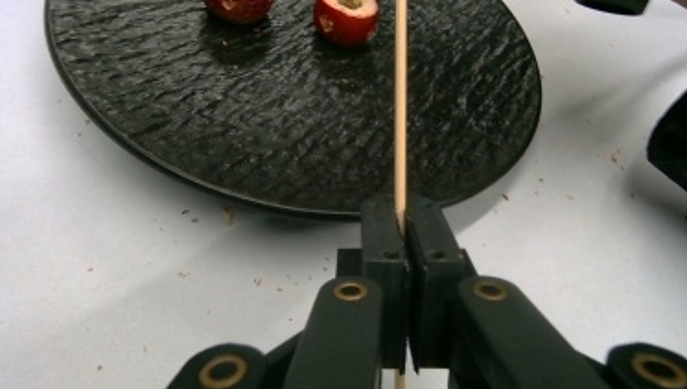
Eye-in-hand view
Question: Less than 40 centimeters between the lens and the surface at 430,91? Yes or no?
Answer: yes

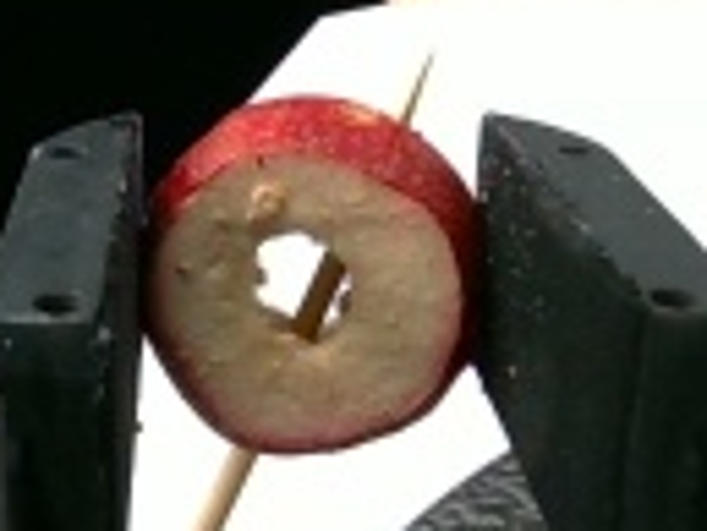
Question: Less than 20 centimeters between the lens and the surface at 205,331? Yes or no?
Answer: yes

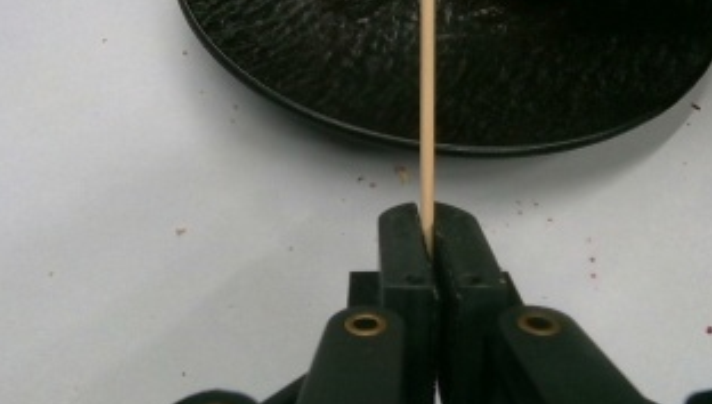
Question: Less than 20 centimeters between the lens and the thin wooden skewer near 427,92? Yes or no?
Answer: yes

